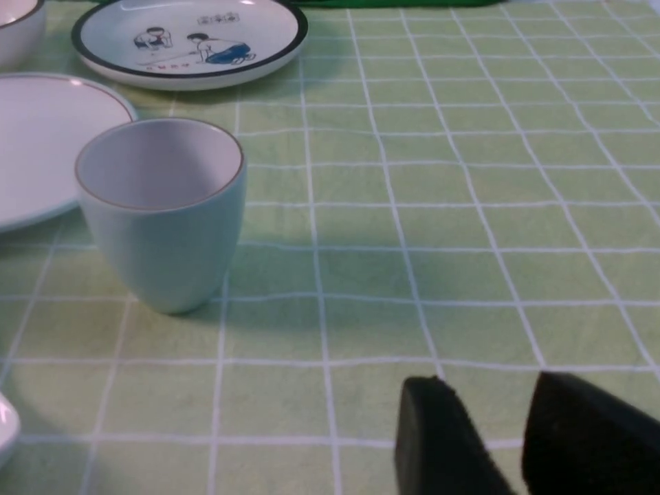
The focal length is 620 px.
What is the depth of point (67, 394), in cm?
27.3
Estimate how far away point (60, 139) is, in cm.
41.8
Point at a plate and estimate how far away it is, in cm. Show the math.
Location: (190, 45)
Edges: (74, 45), (301, 45)
Span in pixels = 301 - 74 = 227 px
True span ≈ 17.8 cm
Depth = focal length × true span / span in pixels = 620 × 17.8 / 227 = 48.6 cm
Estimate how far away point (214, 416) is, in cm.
26.3
